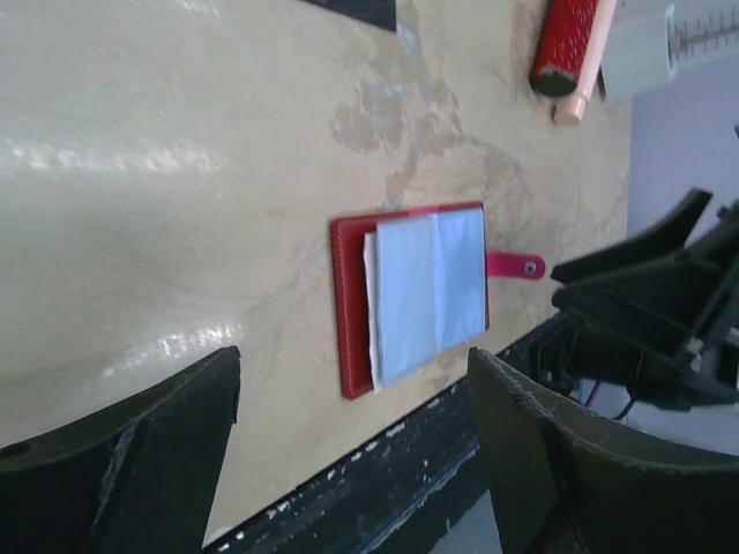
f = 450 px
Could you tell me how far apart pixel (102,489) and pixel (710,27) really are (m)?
0.626 meters

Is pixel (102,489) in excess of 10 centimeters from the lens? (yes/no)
No

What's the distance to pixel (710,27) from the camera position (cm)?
46.2 centimeters

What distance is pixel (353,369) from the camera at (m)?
0.253 meters

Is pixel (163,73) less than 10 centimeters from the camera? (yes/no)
No

